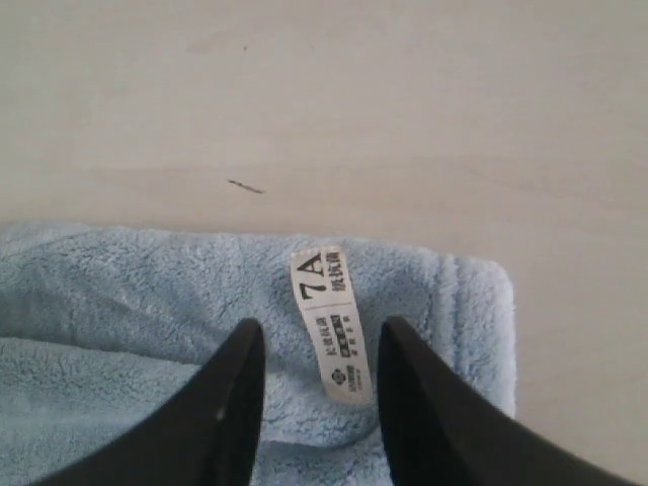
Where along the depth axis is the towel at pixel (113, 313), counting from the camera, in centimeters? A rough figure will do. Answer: The camera is 22 cm from the towel at pixel (113, 313).
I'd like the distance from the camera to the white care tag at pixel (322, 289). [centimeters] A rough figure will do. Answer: Maybe 17 cm.
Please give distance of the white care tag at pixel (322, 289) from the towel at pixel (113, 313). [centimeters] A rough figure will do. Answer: Best guess: 10 cm.
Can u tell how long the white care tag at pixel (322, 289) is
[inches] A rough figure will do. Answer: Probably 2 in.
